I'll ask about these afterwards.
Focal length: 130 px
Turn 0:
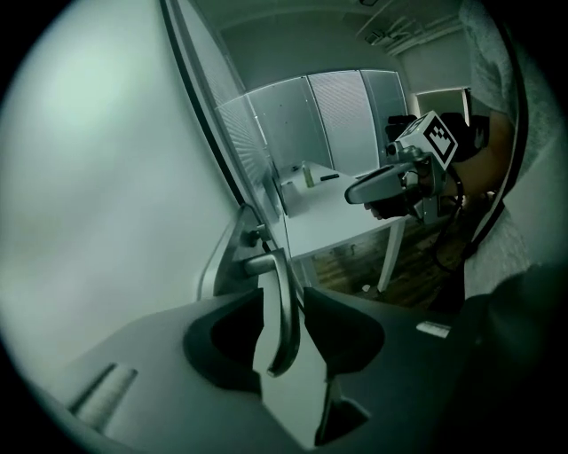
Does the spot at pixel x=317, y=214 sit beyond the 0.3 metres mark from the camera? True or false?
true

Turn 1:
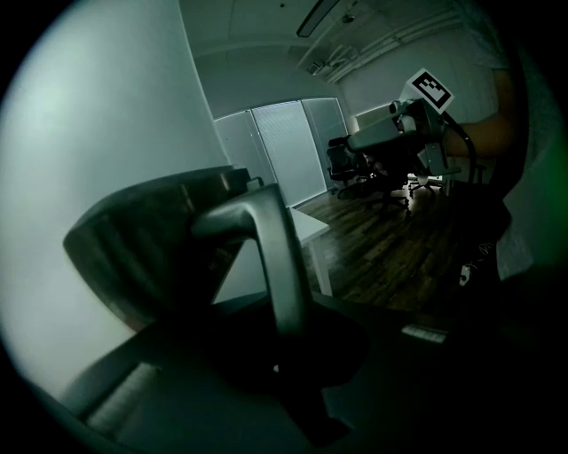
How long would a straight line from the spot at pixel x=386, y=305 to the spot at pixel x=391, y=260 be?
approximately 0.44 metres

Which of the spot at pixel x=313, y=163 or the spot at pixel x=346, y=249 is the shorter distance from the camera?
the spot at pixel x=346, y=249

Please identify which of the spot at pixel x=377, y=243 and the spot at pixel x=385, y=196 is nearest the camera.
the spot at pixel x=377, y=243

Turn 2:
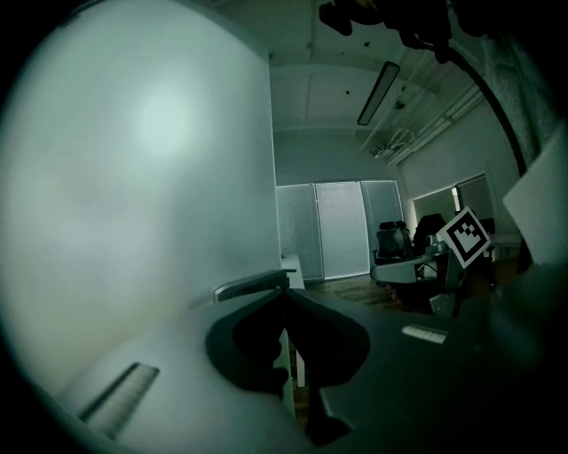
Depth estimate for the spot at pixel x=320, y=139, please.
approximately 3.13 metres

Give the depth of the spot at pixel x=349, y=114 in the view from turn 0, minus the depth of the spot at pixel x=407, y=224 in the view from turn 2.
-0.81 metres

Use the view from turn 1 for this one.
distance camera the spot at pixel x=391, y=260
approximately 0.95 metres

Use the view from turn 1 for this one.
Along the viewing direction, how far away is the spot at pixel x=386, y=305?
approximately 0.67 metres

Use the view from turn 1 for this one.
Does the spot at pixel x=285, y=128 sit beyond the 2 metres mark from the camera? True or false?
true

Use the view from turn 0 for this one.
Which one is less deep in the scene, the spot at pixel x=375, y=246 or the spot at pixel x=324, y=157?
the spot at pixel x=375, y=246

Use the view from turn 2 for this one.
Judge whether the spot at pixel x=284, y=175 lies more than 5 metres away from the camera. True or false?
false

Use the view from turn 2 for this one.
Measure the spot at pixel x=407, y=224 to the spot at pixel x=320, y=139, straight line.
approximately 3.26 metres

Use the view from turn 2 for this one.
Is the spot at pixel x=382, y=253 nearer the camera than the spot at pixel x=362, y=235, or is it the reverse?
the spot at pixel x=382, y=253

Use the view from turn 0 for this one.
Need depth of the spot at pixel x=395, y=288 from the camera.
approximately 0.80 metres

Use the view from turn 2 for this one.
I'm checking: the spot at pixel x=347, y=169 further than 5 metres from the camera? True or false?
false

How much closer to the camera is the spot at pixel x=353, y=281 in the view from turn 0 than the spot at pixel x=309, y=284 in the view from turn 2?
1.69 metres

